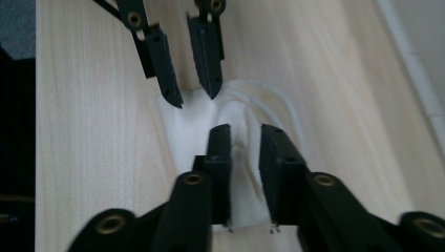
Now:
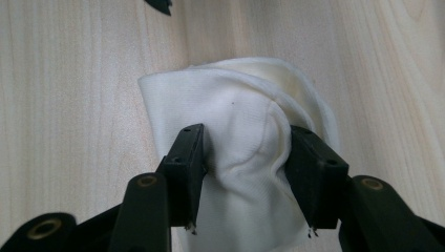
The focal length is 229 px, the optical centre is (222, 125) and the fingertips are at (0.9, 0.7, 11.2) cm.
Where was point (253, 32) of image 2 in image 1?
[235, 66]
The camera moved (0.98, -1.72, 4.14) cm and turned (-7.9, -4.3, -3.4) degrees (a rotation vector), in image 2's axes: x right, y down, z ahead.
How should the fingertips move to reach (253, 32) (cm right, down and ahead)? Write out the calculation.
In image 1: (235, 66)
Lens distortion: small
With the camera's turn undone = (235, 66) rotated by (7.9, 4.3, 3.4) degrees = (258, 32)
Parallax in x = 258 − 253 = 5 px, too small to triangulate
Estimated depth ≈ 12.6 cm
Right of the camera = (x − centre x) × depth ÷ focal length = (253 − 222) × 12.6 ÷ 229 = 1.7 cm
Down from the camera = (y − centre y) × depth ÷ focal length = (32 − 125) × 12.6 ÷ 229 = -5.1 cm
Offset = (right, down, depth) − fingertips = (1.7, -5.1, 12.6) − (0.9, 0.7, 11.2) = (0.8, -5.8, 1.4) cm
Between the fingers? no
